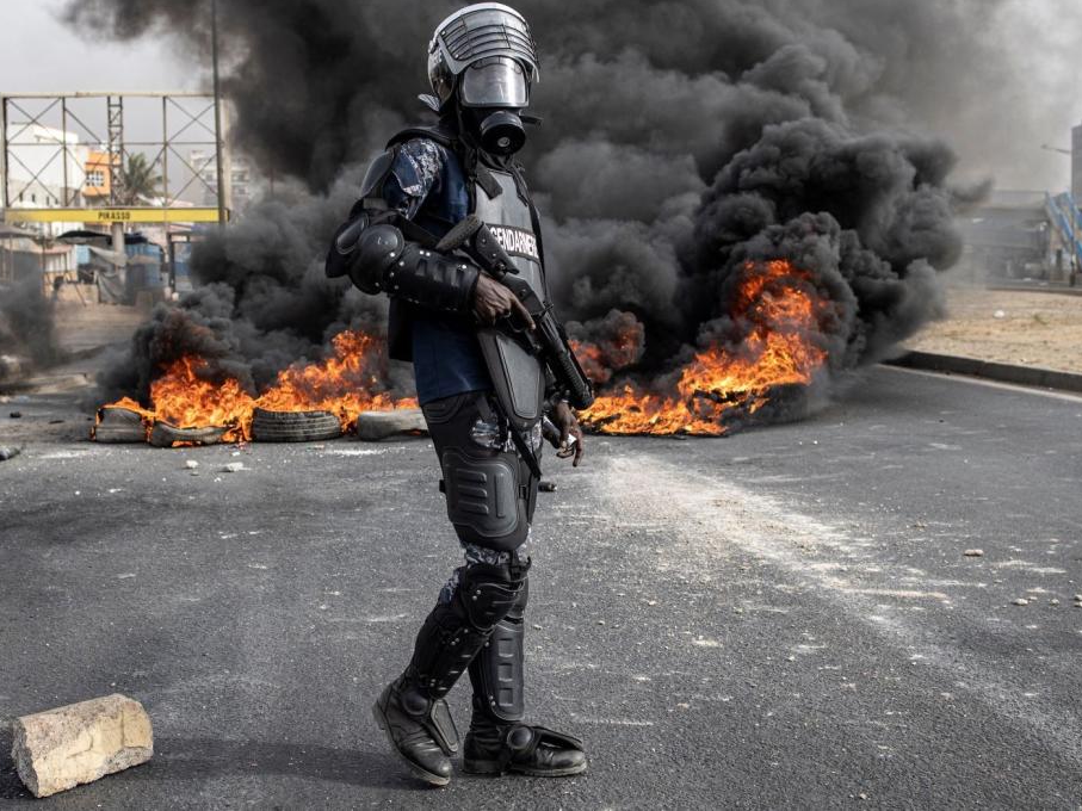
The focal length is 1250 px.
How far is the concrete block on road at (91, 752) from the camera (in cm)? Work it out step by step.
Edge pixels: (13, 763), (151, 723)
Actual span ≈ 34.9 cm
Apparent span = sqrt((151 - 13)^2 + (763 - 723)^2) = 144 px
Distance from the camera = focal length * actual span / apparent span = 1250 * 34.9 / 144 = 303.0 cm
